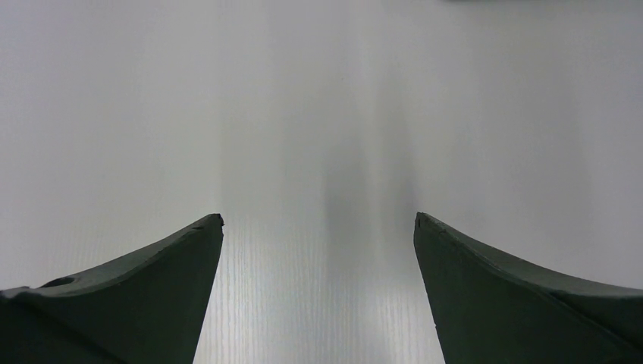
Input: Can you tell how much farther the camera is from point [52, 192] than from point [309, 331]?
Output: By about 3.8 centimeters.
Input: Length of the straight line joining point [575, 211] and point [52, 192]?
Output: Somewhere around 41.3 centimeters.
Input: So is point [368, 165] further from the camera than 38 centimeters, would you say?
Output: no
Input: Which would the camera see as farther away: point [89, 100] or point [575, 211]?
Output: Point [89, 100], by depth.
